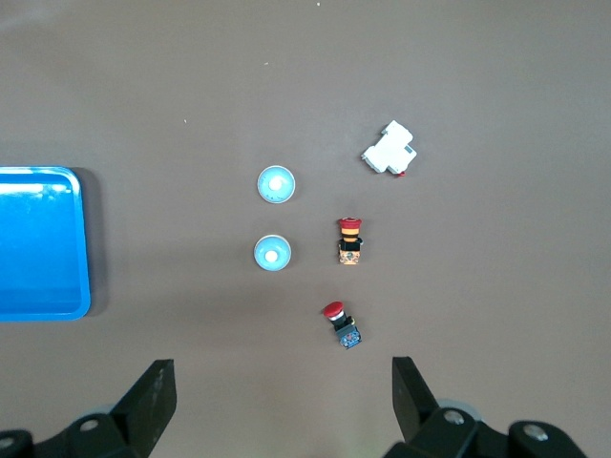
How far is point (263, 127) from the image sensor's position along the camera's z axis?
2.058ft

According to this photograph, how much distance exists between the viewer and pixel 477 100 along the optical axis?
62.5 cm

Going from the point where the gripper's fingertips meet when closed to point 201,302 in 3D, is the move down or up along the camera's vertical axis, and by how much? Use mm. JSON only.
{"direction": "down", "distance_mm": 70}

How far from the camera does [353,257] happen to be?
2.059ft

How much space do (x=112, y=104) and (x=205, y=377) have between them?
0.509 m

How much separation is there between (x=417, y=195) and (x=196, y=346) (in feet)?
1.581

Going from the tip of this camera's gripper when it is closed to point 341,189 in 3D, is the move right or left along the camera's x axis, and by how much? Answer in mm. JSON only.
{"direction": "right", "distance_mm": 69}

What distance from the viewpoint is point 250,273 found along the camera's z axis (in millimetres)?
658

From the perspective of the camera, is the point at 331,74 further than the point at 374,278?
No

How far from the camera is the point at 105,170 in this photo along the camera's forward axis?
63.3 cm

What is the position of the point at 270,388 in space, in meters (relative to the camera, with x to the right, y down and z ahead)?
(-0.069, 0.294, 0.684)

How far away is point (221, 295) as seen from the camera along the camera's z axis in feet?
2.171

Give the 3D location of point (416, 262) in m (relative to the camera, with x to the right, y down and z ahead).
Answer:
(0.194, 0.058, 0.658)

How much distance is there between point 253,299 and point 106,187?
12.64 inches

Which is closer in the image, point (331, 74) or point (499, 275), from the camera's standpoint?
point (331, 74)

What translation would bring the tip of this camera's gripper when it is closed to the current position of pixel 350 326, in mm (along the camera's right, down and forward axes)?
(86, 108, 478)

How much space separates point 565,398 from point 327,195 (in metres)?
0.592

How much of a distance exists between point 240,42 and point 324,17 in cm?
14.5

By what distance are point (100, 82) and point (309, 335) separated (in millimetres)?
566

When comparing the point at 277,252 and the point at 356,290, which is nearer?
the point at 277,252

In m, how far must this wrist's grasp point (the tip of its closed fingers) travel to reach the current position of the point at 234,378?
0.573

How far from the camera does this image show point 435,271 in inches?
25.97

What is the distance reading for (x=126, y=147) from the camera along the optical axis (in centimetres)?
62.9

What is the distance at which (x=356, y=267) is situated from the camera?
0.658 m

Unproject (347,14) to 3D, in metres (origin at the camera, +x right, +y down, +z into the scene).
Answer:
(0.066, -0.357, 0.606)
